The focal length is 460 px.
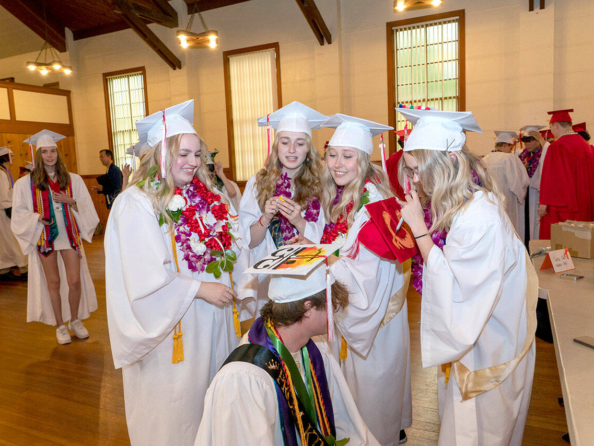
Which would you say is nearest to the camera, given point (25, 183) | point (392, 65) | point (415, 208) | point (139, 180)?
point (415, 208)

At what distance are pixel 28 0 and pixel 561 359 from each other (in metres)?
13.7

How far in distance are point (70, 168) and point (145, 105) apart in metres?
3.06

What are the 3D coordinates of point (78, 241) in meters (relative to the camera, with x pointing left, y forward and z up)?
(2.06, 4.31, -0.17)

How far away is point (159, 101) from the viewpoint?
36.5 feet

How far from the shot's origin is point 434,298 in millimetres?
1688

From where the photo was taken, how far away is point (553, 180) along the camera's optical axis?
5.37 meters

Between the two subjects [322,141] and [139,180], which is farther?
[322,141]

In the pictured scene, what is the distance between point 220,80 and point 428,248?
9578 millimetres

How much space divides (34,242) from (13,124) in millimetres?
8424

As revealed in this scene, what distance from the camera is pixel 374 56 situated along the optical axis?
28.9ft

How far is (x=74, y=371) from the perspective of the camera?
3.75m

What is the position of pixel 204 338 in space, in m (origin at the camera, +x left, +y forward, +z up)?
(0.43, 2.14, -0.54)

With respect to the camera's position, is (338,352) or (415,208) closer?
(415,208)

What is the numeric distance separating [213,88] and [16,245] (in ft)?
17.6

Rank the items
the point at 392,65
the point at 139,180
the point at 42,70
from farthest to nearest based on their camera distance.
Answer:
1. the point at 42,70
2. the point at 392,65
3. the point at 139,180

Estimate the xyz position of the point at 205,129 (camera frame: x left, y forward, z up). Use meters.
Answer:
(2.17, 10.79, 2.20)

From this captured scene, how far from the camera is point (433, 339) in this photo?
5.63 ft

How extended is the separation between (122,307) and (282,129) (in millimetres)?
1322

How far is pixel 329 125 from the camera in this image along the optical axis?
2763mm

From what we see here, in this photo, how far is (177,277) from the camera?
2044mm

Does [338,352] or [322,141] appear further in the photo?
[322,141]

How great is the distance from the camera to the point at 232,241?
2352 mm
